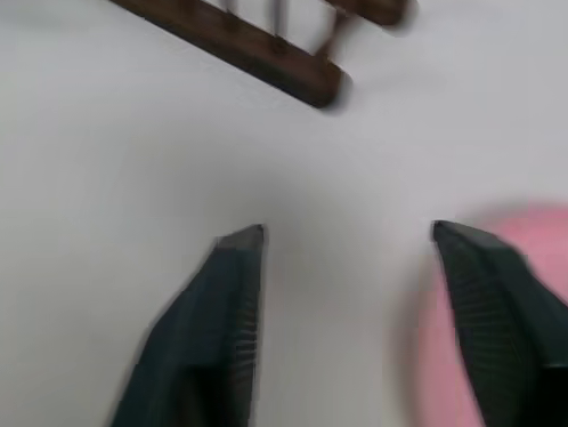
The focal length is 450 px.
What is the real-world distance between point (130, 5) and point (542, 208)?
0.289 metres

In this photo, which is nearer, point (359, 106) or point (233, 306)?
point (233, 306)

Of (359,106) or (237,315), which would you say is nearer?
(237,315)

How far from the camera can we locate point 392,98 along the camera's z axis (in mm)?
282

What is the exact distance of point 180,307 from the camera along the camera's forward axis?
0.237 feet

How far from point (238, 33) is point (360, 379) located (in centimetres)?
21.4

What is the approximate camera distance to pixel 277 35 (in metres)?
0.277

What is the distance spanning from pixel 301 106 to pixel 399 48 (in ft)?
0.289

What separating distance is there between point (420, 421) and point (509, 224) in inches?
4.52

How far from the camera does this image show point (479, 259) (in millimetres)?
79

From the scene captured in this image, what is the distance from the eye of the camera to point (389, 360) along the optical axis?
203 millimetres

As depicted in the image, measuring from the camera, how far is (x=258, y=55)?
27.5 cm

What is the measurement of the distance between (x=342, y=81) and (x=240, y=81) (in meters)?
0.065

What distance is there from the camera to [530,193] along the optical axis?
0.252 metres

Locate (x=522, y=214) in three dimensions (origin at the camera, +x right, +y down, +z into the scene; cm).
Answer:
(13.3, 0.0, 24.4)

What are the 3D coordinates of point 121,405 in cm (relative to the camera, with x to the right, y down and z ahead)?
(-2.2, 2.6, 6.2)

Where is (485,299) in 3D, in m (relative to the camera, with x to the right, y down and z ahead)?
(0.035, 0.015, 0.076)

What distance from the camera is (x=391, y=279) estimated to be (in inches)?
8.78

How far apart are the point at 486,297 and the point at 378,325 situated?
0.461ft

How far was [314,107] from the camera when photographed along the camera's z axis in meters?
0.275
